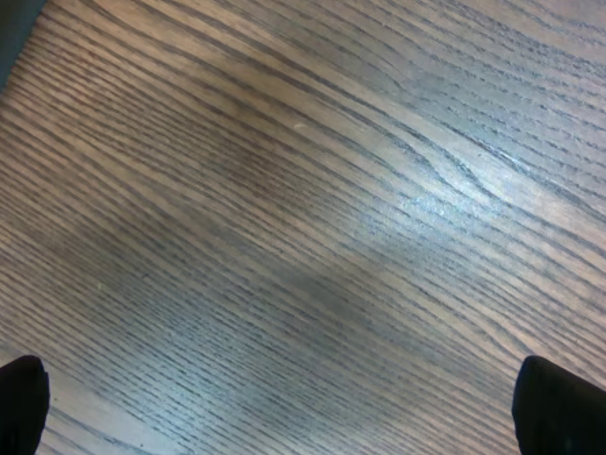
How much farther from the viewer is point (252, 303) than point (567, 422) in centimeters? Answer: 10.0 centimetres
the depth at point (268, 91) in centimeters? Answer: 16.5 centimetres
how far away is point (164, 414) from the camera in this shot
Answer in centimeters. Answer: 18.1 centimetres
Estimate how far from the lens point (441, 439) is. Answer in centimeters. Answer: 17.8 centimetres
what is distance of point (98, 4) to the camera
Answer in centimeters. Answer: 16.3 centimetres
